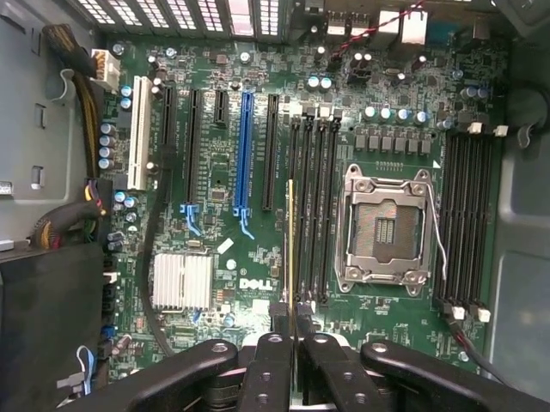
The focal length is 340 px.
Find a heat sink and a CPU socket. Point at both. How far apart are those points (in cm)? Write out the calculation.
Heat sink: pixel (181, 281), depth ≈ 26.8 cm
CPU socket: pixel (384, 228), depth ≈ 27.3 cm
Gap across the image ≈ 16.8 cm
Depth gap = 27.3 - 26.8 = 0.5 cm
Straight-line distance = √(gap across the image² + depth gap²) = √(16.8² + 0.5²) = 16.8 cm
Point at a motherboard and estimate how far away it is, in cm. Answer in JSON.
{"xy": [215, 93], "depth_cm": 27.0}
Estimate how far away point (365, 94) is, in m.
0.27
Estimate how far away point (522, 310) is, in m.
0.24
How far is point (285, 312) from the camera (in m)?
0.14
